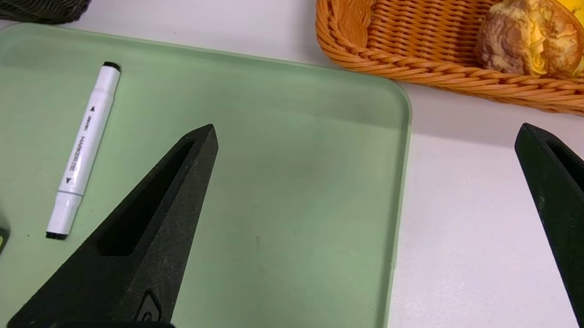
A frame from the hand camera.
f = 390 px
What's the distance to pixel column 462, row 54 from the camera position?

About 33.3 cm

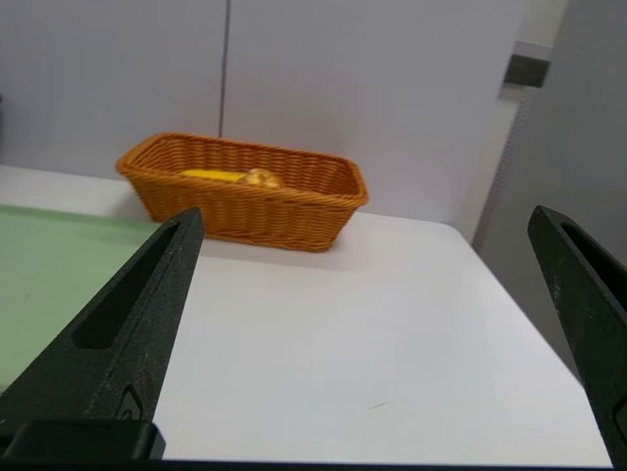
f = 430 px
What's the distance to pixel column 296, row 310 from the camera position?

About 42.0 cm

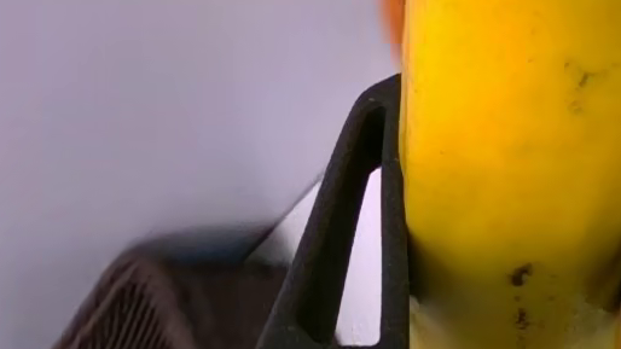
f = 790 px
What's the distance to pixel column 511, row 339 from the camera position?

About 10.0 cm

